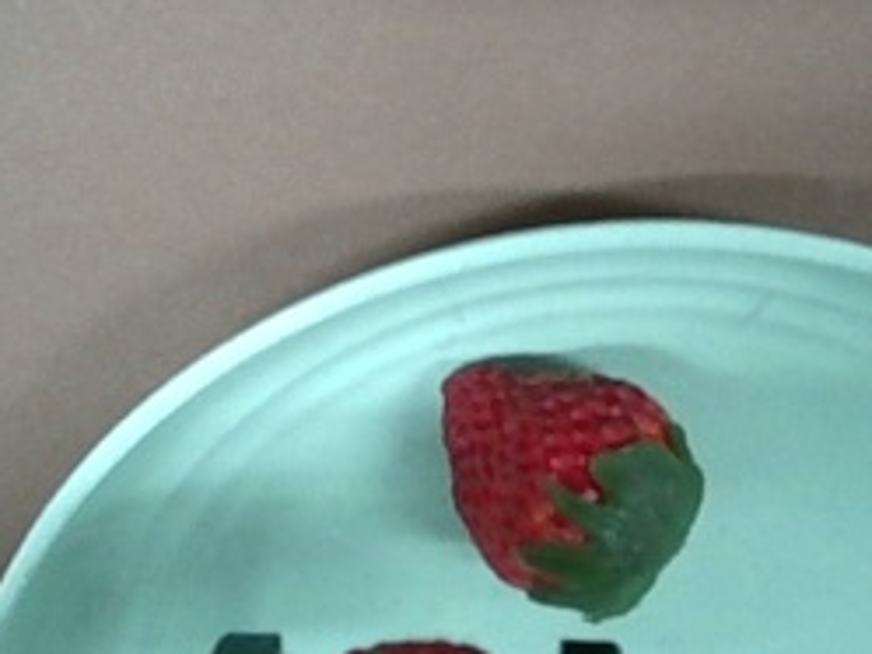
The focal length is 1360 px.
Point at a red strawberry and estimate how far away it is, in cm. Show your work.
Location: (572, 466)
Edges: (445, 438), (687, 531)
Apparent size = √((687 - 445)² + (531 - 438)²) = 259 px
Real size ≈ 3.5 cm
Depth = focal length · real size / apparent size = 1360 · 3.5 / 259 = 18.4 cm
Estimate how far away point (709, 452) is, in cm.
19.8
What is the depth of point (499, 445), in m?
0.18
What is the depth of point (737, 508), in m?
0.20
